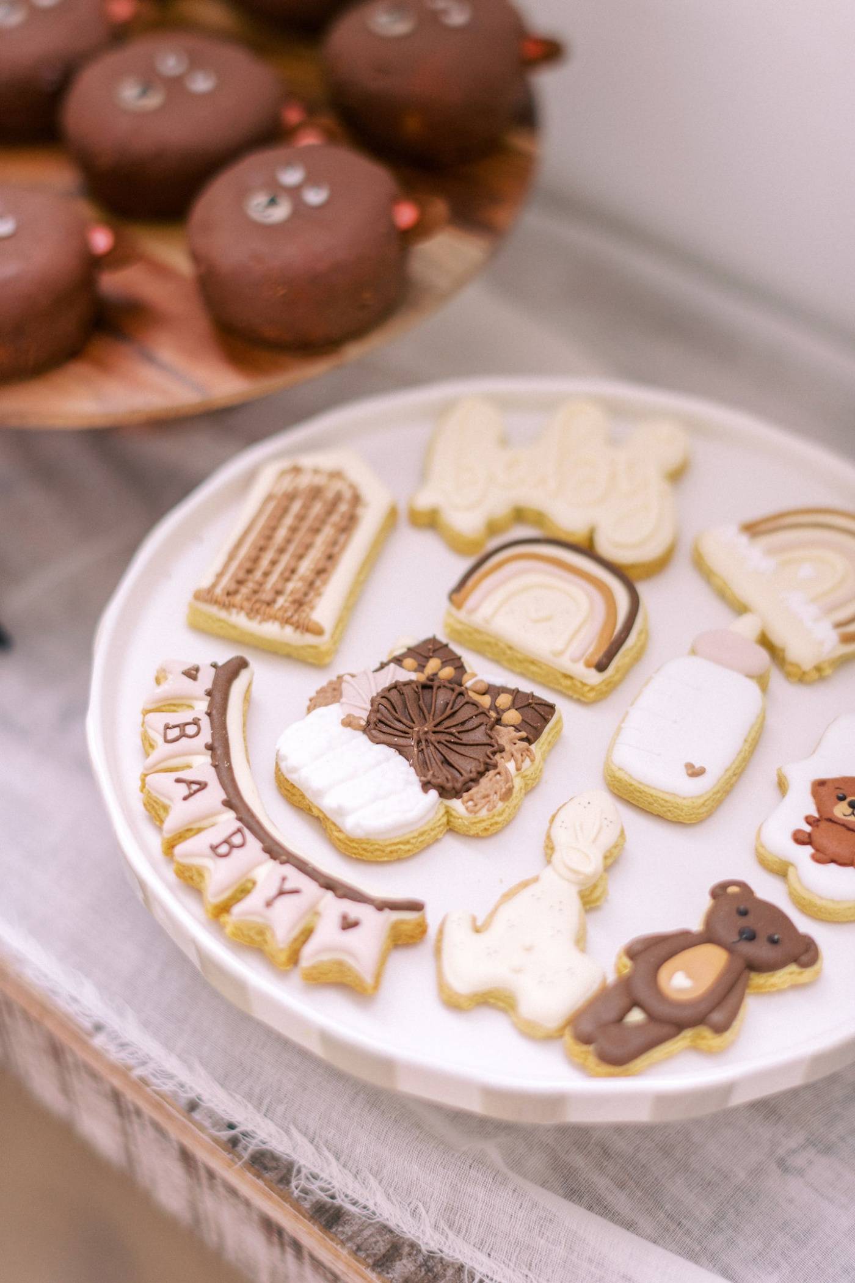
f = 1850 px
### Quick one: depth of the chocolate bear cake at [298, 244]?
Approximately 609 mm.

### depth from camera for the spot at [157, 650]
Approximately 584 mm.

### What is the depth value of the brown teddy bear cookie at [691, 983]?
Approximately 497 mm.

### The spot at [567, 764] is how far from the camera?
Approximately 555 mm.

